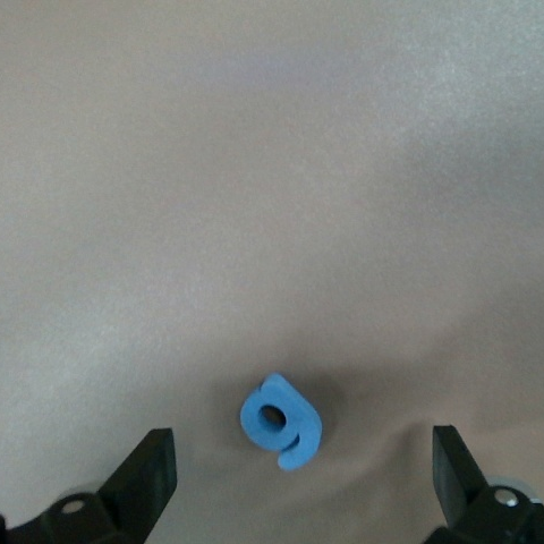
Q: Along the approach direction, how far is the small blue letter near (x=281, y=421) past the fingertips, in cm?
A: 0.8 centimetres
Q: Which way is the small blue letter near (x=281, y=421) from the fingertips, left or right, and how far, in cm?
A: Left 0.9 centimetres
